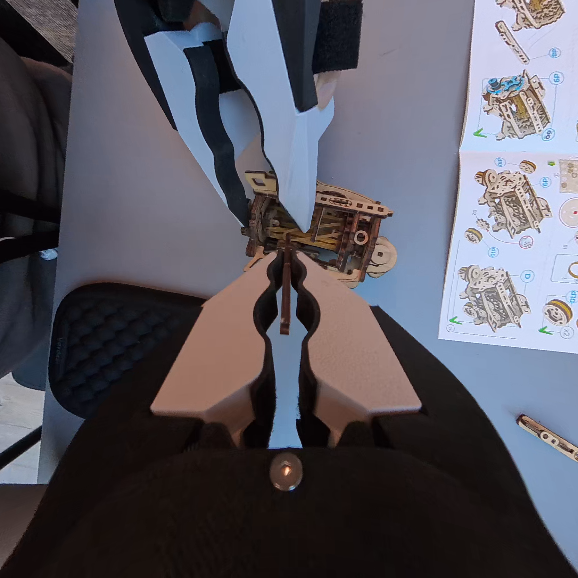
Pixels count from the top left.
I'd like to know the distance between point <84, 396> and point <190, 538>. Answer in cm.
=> 27.4 centimetres
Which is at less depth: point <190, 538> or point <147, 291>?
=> point <190, 538>
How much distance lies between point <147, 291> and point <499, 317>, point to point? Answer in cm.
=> 29.6 centimetres
